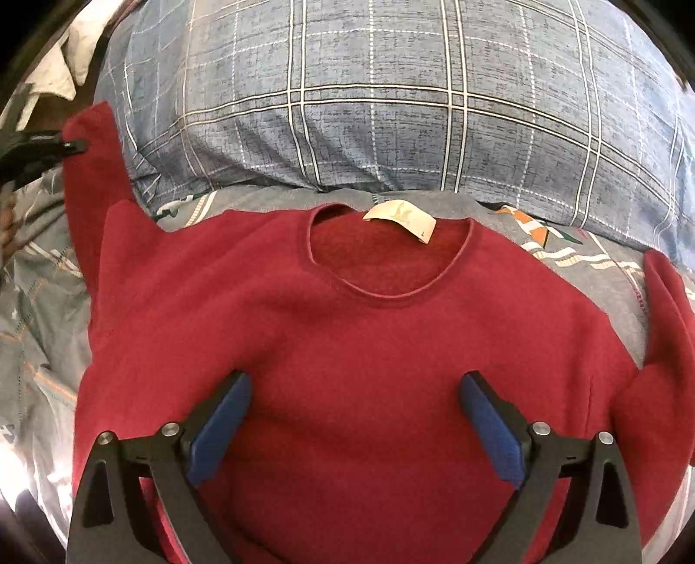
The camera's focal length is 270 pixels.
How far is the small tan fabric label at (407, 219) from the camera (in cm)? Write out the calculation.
Real size ≈ 4.3 cm
Edge pixels: (374, 206), (433, 229)
Size in the image = √((433 − 374)² + (229 − 206)²) = 63 px
Distance from the camera = focal length × real size / size in the image = 270 × 4.3 / 63 = 18.4 cm
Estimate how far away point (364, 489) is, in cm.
8.7
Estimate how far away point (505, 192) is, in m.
0.229
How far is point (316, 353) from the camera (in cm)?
12.8
